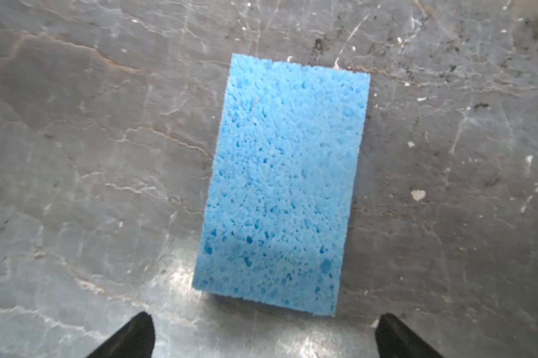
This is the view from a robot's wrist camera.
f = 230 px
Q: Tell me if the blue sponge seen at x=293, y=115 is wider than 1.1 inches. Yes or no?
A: Yes.
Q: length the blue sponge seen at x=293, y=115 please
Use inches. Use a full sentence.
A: Measured end to end, the blue sponge seen at x=293, y=115 is approximately 4.6 inches.
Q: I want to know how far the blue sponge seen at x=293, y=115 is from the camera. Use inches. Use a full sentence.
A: The blue sponge seen at x=293, y=115 is at a depth of 4.8 inches.
